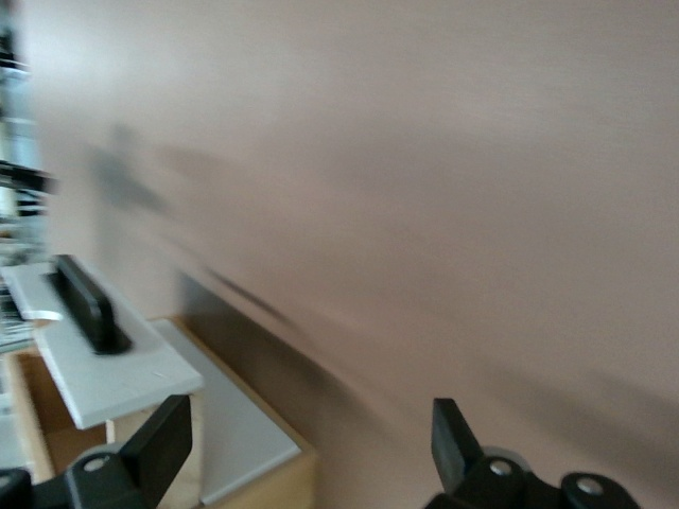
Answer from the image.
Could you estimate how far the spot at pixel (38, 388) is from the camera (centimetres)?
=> The spot at pixel (38, 388) sits about 47.5 centimetres away.
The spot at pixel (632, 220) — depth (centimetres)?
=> I'd estimate 18.6 centimetres.
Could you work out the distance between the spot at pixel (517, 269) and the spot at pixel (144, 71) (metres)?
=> Around 0.575 metres, point to point.
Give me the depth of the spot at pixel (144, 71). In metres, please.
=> About 0.573 metres from the camera.
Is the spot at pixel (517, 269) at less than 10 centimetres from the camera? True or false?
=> False
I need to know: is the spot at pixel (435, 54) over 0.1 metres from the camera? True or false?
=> True
